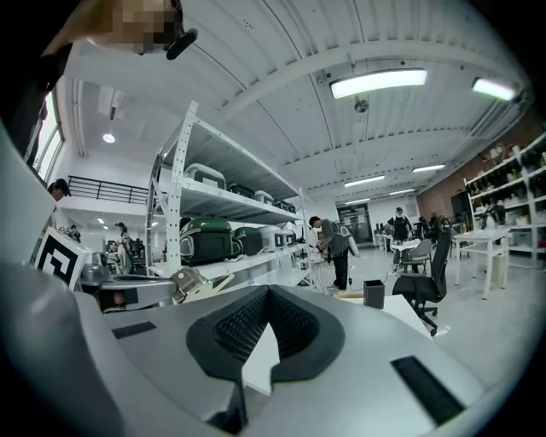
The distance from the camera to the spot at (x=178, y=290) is 0.16 m.
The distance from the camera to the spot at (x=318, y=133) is 1.92 m.
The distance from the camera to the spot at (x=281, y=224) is 2.25 m.
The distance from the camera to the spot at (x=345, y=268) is 1.98 m.
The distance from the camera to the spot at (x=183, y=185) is 0.49 m.
